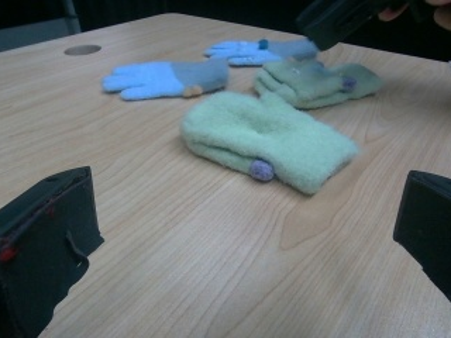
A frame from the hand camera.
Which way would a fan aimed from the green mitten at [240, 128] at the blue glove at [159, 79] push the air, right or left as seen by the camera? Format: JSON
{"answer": "left"}
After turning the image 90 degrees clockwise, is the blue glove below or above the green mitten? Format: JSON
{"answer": "above"}
